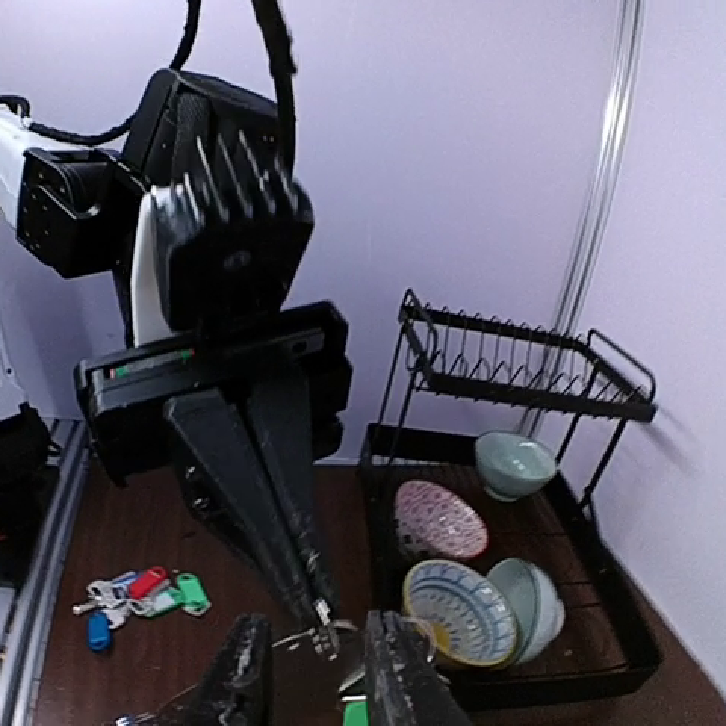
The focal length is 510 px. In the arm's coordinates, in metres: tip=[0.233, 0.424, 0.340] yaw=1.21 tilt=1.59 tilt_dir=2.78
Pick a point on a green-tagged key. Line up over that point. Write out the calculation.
Green-tagged key: at (194, 596)
Going straight down, the gripper lands: below the image
Offset right in the image ≈ -0.084 m
Offset up in the image ≈ 0.277 m
Image right, in the arm's axes = (cos(yaw), sin(yaw)) = (cos(1.21), sin(1.21)) = (0.353, 0.936)
Image up, in the arm's axes = (-sin(yaw), cos(yaw)) = (-0.936, 0.353)
Move = offset right × image right + offset up × image up = -0.084 × (0.353, 0.936) + 0.277 × (-0.936, 0.353) = (-0.289, 0.019) m
Goal = tip + move = (0.233, 0.424) + (-0.289, 0.019) = (-0.056, 0.443) m
Distance to move = √((-0.289)² + 0.019²) = 0.290 m
Lined up already (within 0.02 m)? 0.290 ≥ 0.02, so no
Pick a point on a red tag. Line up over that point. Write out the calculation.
Red tag: at (155, 575)
Going straight down, the gripper lands: below the image
Offset right in the image ≈ -0.127 m
Offset up in the image ≈ 0.292 m
Image right, in the arm's axes = (cos(yaw), sin(yaw)) = (cos(1.21), sin(1.21)) = (0.353, 0.936)
Image up, in the arm's axes = (-sin(yaw), cos(yaw)) = (-0.936, 0.353)
Move = offset right × image right + offset up × image up = -0.127 × (0.353, 0.936) + 0.292 × (-0.936, 0.353) = (-0.318, -0.016) m
Goal = tip + move = (0.233, 0.424) + (-0.318, -0.016) = (-0.085, 0.408) m
Distance to move = √((-0.318)² + (-0.016)²) = 0.318 m
Lined up already (within 0.02 m)? 0.318 ≥ 0.02, so no
